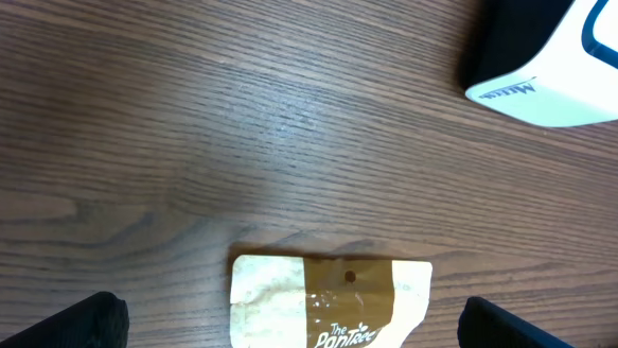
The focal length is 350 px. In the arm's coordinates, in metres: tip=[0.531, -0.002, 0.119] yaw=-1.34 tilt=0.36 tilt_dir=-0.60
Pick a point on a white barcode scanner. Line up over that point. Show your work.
White barcode scanner: pixel (547, 75)
Where the gripper would land: (233, 205)
Offset right in the picture ≈ 0.157 m
Offset up in the picture ≈ 0.075 m
Picture right, in the arm's axes = (cos(yaw), sin(yaw)) = (cos(-1.34), sin(-1.34)) = (0.229, -0.973)
Picture up, in the arm's axes = (-sin(yaw), cos(yaw)) = (0.973, 0.229)
Move = offset right × picture right + offset up × picture up = 0.157 × (0.229, -0.973) + 0.075 × (0.973, 0.229) = (0.109, -0.136) m
New position = tip + move = (0.531, -0.002) + (0.109, -0.136) = (0.640, -0.138) m
Length of the move = √(0.109² + (-0.136)²) = 0.174 m
Lined up before the move (within 0.02 m)? 0.174 ≥ 0.02, so no
